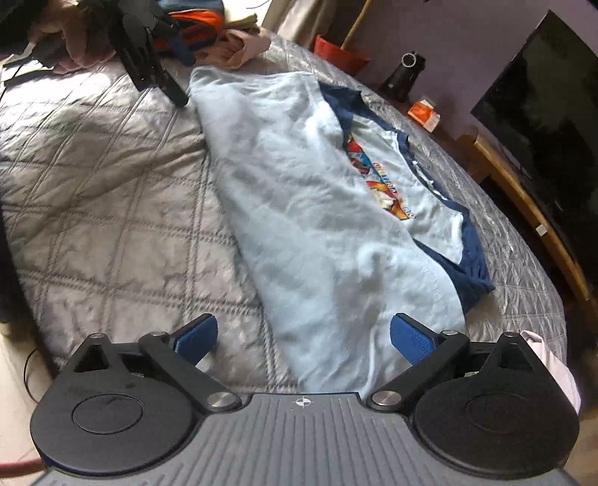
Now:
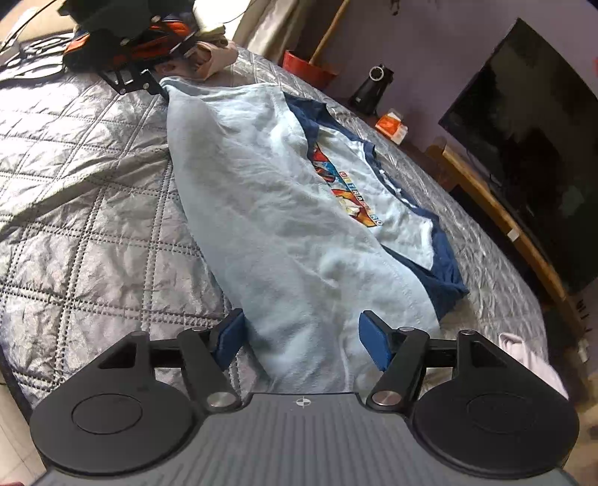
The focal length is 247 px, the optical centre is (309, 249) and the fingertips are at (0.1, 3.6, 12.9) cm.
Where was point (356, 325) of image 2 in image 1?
[388, 319]
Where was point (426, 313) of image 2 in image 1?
[453, 308]
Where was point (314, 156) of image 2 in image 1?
[348, 147]
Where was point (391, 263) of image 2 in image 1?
[422, 258]
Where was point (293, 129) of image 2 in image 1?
[329, 119]
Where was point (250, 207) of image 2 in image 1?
[288, 201]
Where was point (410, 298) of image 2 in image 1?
[439, 292]
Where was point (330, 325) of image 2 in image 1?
[358, 322]
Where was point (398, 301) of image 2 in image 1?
[428, 296]
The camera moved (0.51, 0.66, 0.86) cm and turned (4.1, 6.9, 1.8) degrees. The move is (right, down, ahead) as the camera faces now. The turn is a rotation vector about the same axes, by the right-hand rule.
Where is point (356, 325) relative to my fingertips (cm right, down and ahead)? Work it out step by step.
Same point in image 1: (388, 319)
Lens distortion: small
With the camera's turn undone = (388, 319) rotated by (-4.1, -6.9, -1.8) degrees = (360, 334)
Shift in y = 334 - 325 = 9 px, too small to triangulate
Estimated depth ≈ 15.1 cm
Right of the camera ≈ 3.0 cm
Down from the camera ≈ 4.9 cm
Offset = (right, down, depth) - fingertips = (3.0, 4.9, 15.1) - (0.1, 3.6, 12.9) = (2.9, 1.3, 2.2) cm
Would closing now pinch that exact spot? no
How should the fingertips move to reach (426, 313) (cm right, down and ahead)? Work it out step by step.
Same point in image 1: (453, 308)
Lens distortion: too large to triangulate
Estimated depth ≈ 16.9 cm
Right of the camera ≈ 8.9 cm
Down from the camera ≈ 4.9 cm
Offset = (right, down, depth) - fingertips = (8.9, 4.9, 16.9) - (0.1, 3.6, 12.9) = (8.8, 1.3, 4.0) cm
Would closing now pinch that exact spot? no
